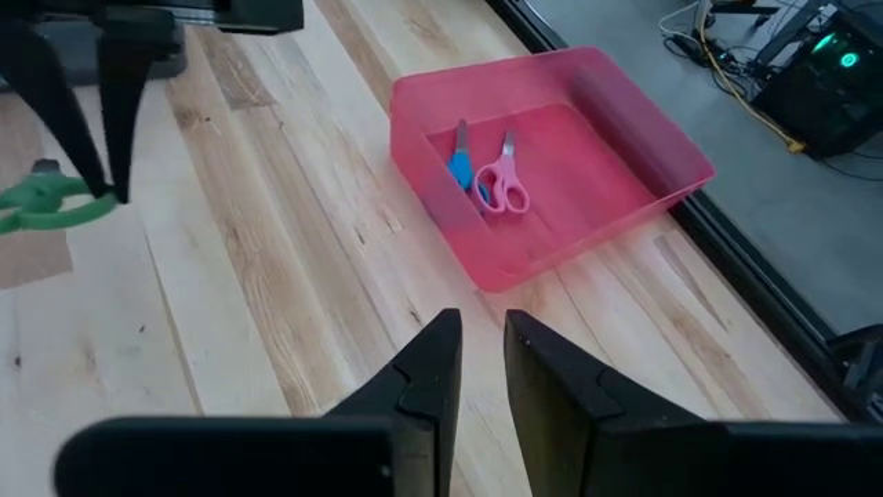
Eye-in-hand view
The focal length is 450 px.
Still short of the pink-handled scissors after the jaws advance 21 cm straight ahead? Reply YES or NO.
YES
After a 20 cm push forward along its pointing axis, is the end effector still shy of the translucent red plastic tray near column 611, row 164? Reply YES or NO.
YES
how much left or right till im lined up with the translucent red plastic tray
Tell me briefly.
Best guess: 17 cm right.
How should I move, left or right, to get my gripper in line with the pink-handled scissors? Tell me briefly.
Pretty sure it's right.
